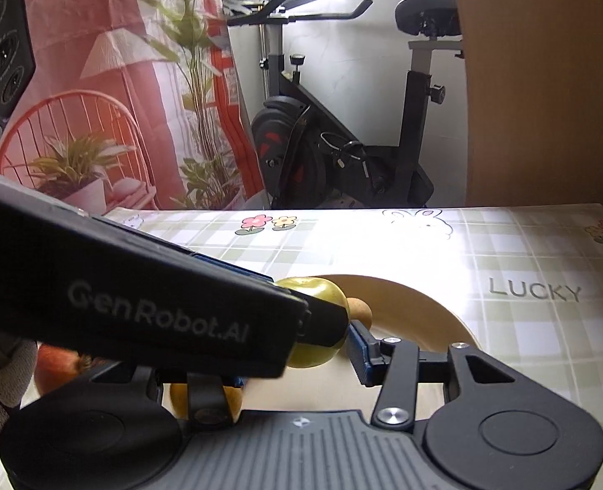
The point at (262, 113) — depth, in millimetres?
~1202 mm
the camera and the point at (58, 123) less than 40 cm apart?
no
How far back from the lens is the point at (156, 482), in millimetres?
~36 mm
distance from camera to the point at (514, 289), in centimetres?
~21.3 cm
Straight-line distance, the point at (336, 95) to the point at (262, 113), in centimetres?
~33.6 cm
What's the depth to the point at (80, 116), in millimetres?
~568 mm
